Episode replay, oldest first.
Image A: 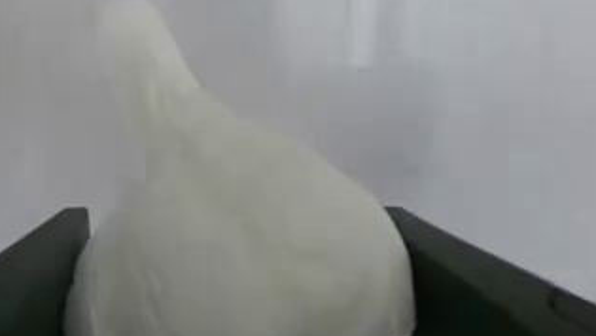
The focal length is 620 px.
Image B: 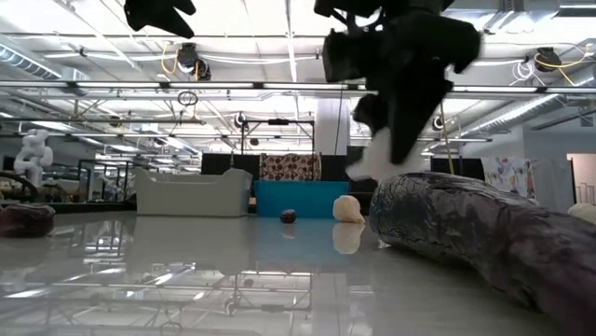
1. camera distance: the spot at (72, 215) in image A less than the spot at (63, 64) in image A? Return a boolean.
true
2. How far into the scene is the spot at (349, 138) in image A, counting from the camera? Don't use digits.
seven inches
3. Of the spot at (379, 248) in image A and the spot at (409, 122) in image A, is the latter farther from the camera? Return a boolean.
true
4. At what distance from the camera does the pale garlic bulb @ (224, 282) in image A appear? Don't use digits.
three inches
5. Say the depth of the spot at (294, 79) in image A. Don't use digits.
six inches
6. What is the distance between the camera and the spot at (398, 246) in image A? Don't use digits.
four inches
